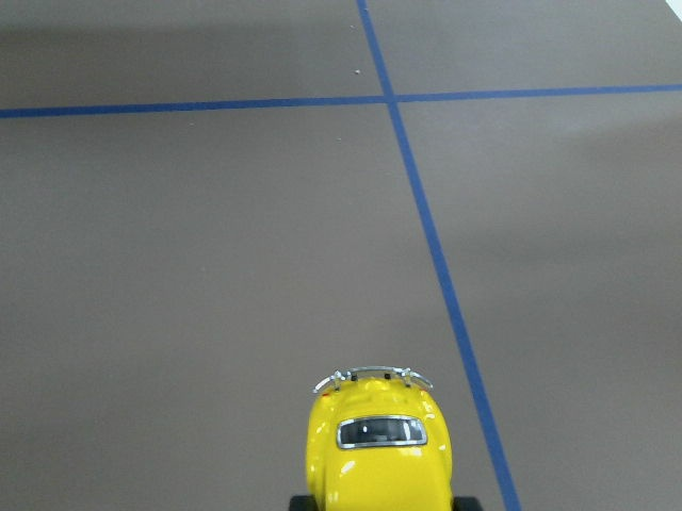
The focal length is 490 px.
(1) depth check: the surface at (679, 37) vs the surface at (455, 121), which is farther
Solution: the surface at (679, 37)
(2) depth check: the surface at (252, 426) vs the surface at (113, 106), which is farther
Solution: the surface at (113, 106)
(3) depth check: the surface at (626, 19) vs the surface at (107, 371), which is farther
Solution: the surface at (626, 19)
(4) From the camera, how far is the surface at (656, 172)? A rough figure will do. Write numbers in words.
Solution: forty-seven centimetres
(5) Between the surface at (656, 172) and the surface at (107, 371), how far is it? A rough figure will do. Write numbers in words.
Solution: fifty centimetres
